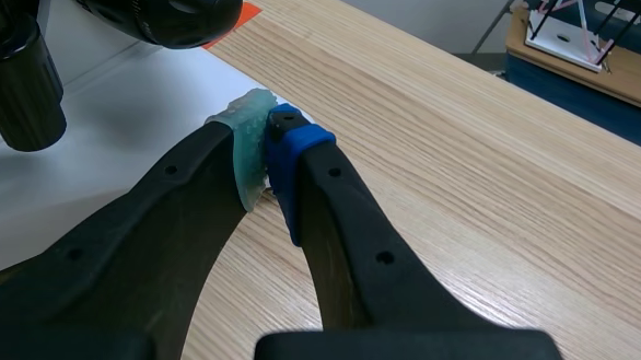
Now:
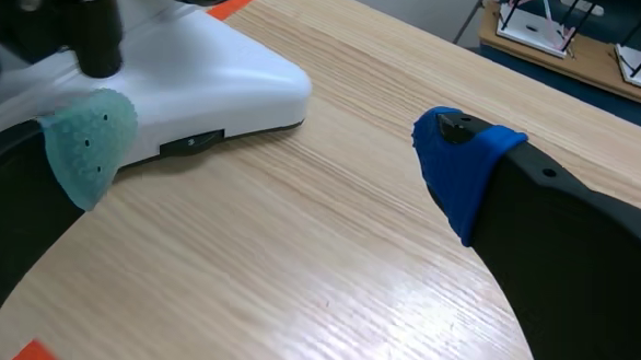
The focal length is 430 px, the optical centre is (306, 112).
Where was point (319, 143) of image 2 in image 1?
hidden
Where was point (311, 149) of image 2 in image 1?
hidden
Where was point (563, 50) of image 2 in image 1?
[599, 64]
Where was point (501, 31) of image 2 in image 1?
[530, 40]
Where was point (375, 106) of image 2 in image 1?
[395, 153]
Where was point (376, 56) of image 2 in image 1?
[397, 87]
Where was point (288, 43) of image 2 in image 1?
[294, 70]
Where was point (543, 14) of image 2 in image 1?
[577, 24]
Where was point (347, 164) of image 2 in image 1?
hidden
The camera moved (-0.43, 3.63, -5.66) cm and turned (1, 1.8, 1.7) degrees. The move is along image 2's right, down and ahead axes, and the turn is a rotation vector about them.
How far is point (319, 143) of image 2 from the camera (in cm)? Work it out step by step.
Match in image 1: hidden, so can't triangulate
Depth: about 31.5 cm
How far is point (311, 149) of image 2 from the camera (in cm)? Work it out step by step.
Match in image 1: hidden, so can't triangulate
Depth: about 31.1 cm
